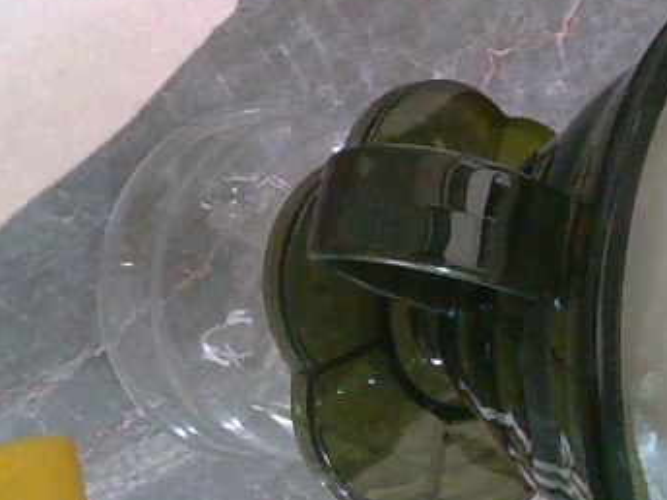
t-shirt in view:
no
